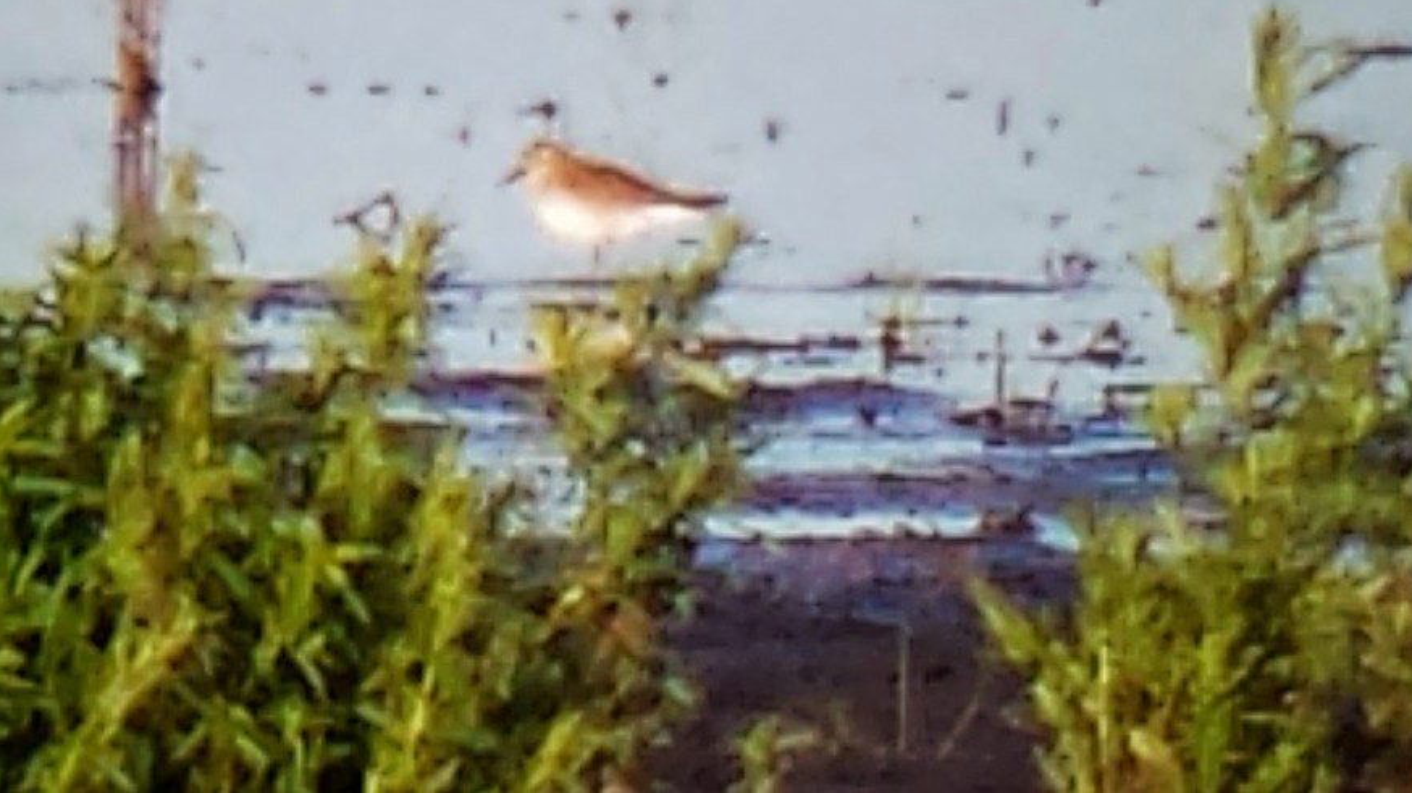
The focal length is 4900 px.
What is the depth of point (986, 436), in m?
4.144
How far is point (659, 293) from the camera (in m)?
4.074
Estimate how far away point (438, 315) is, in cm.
409.6
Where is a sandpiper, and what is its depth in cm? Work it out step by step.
Location: (598, 196)
Opposite edges: (508, 175), (698, 218)
Span in pixels = √((698 - 508)² + (218 - 175)²) = 195 px
Physical span ≈ 16.4 cm
Distance = focal length × physical span / span in pixels = 4900 × 16.4 / 195 = 412.1 cm
